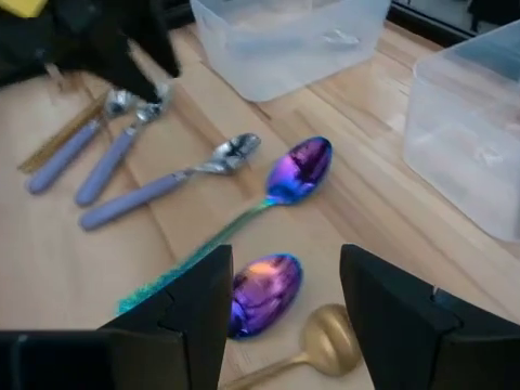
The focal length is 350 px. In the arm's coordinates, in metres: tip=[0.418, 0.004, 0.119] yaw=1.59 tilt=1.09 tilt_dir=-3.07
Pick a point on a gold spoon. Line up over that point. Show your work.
Gold spoon: at (332, 353)
Going straight down, the gripper lands at: (298, 373)
Error right in the picture ~ 0.019 m
Error up in the picture ~ 0.006 m
Picture right, in the arm's axes = (cos(yaw), sin(yaw)) = (cos(1.59), sin(1.59)) = (-0.019, 1.000)
Picture up, in the arm's axes = (-sin(yaw), cos(yaw)) = (-1.000, -0.019)
Move = error right * picture right + error up * picture up = 0.019 * (-0.019, 1.000) + 0.006 * (-1.000, -0.019) = (-0.006, 0.019) m
New position = tip + move = (0.418, 0.004) + (-0.006, 0.019) = (0.412, 0.023) m
Distance to move = sqrt((-0.006)**2 + 0.019**2) = 0.01992 m
Already lined up (within 0.02 m)? 0.01992 < 0.02, so yes
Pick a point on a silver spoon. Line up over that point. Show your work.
Silver spoon: at (233, 152)
Going straight down, the gripper lands at: (298, 373)
Error right in the picture ~ -0.045 m
Error up in the picture ~ 0.176 m
Picture right, in the arm's axes = (cos(yaw), sin(yaw)) = (cos(1.59), sin(1.59)) = (-0.019, 1.000)
Picture up, in the arm's axes = (-sin(yaw), cos(yaw)) = (-1.000, -0.019)
Move = error right * picture right + error up * picture up = -0.045 * (-0.019, 1.000) + 0.176 * (-1.000, -0.019) = (-0.175, -0.048) m
New position = tip + move = (0.418, 0.004) + (-0.175, -0.048) = (0.243, -0.044) m
Distance to move = sqrt((-0.175)**2 + (-0.048)**2) = 0.181 m
Already lined up (within 0.02 m)? 0.181 >= 0.02, so no
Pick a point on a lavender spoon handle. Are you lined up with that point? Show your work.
Lavender spoon handle: at (48, 173)
Going straight down, the gripper lands at: (298, 373)
Error right in the picture ~ -0.217 m
Error up in the picture ~ 0.169 m
Picture right, in the arm's axes = (cos(yaw), sin(yaw)) = (cos(1.59), sin(1.59)) = (-0.019, 1.000)
Picture up, in the arm's axes = (-sin(yaw), cos(yaw)) = (-1.000, -0.019)
Move = error right * picture right + error up * picture up = -0.217 * (-0.019, 1.000) + 0.169 * (-1.000, -0.019) = (-0.165, -0.220) m
New position = tip + move = (0.418, 0.004) + (-0.165, -0.220) = (0.253, -0.216) m
Distance to move = sqrt((-0.165)**2 + (-0.220)**2) = 0.275 m
Lined up (within 0.02 m)? 0.275 >= 0.02, so no
